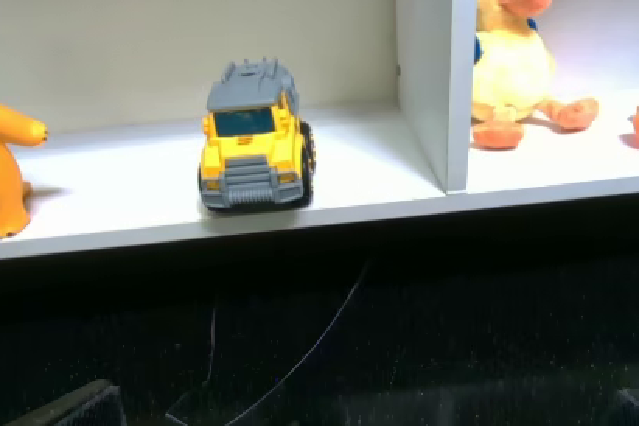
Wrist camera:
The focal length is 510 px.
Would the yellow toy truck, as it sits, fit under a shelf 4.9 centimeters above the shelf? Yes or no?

no

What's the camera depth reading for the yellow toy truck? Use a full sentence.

The scene depth at the yellow toy truck is 24.8 centimeters.

